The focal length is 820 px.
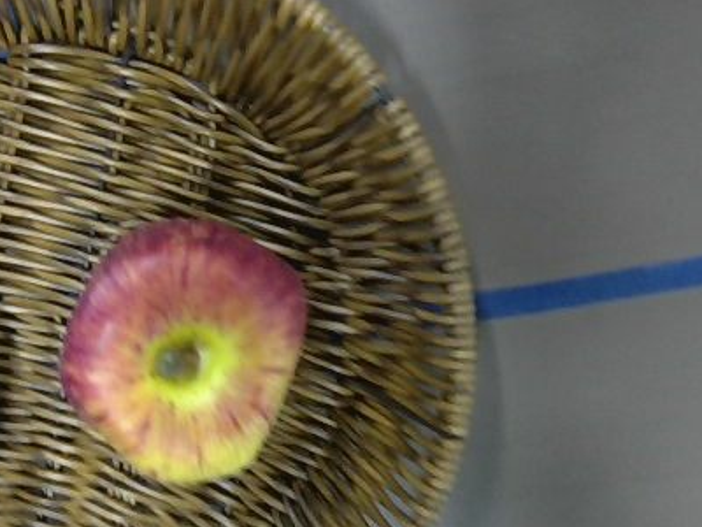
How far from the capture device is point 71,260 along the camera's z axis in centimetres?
27.2

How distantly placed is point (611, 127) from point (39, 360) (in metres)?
0.209

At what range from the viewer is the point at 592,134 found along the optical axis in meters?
0.278

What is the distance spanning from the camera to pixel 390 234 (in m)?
0.257

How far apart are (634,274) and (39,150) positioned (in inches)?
8.03

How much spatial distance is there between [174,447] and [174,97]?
0.115m

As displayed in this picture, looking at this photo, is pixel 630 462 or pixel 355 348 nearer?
pixel 355 348

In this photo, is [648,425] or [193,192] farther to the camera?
[648,425]

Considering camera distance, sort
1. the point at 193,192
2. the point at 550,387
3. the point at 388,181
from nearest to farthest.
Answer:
the point at 388,181
the point at 193,192
the point at 550,387

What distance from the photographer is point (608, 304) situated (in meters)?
0.289

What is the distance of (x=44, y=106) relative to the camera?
0.265 metres

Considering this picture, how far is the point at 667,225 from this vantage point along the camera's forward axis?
0.284 metres

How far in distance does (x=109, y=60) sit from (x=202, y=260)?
8.6 cm

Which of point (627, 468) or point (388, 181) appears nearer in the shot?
point (388, 181)

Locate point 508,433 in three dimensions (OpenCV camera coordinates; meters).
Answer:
(0.057, 0.061, 0.297)

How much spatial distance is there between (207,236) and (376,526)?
11.3 cm

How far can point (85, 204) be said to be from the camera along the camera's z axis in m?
0.268

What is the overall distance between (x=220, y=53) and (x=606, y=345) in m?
0.164

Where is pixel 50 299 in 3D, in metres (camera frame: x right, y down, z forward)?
(-0.102, 0.012, 0.274)

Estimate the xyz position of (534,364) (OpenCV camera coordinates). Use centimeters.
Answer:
(6.5, 3.6, 29.3)

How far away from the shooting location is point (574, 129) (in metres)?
0.278

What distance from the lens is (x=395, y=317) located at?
0.264 m

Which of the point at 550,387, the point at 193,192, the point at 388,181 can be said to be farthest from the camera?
the point at 550,387
